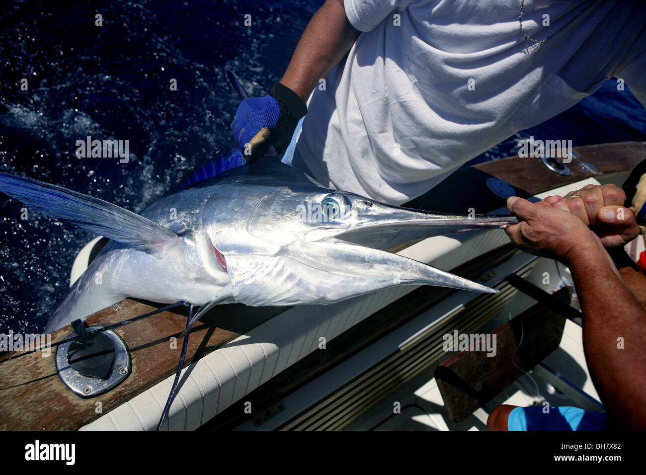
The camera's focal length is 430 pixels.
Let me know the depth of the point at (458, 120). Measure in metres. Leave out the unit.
0.664
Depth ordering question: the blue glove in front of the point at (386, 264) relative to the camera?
no
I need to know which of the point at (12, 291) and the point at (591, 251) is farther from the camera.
point at (12, 291)
